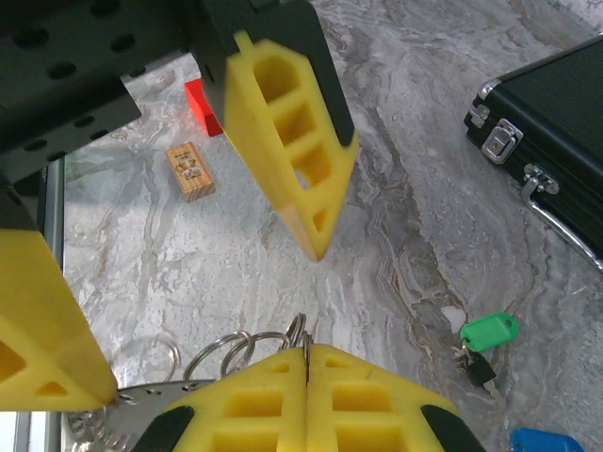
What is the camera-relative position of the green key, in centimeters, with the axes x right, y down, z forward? [14.7, 8.0, 28.3]
